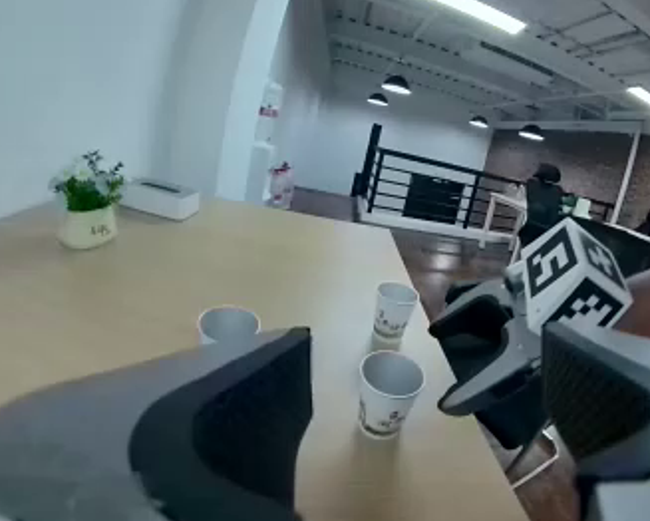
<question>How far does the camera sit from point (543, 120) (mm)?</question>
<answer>3350 mm</answer>
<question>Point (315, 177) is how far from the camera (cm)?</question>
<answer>451.9 cm</answer>
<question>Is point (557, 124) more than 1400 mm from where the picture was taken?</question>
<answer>yep</answer>
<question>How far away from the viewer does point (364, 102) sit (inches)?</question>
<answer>154.1 in</answer>
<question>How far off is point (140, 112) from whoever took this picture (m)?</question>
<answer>1.026 m</answer>
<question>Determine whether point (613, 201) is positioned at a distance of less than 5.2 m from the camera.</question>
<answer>yep</answer>
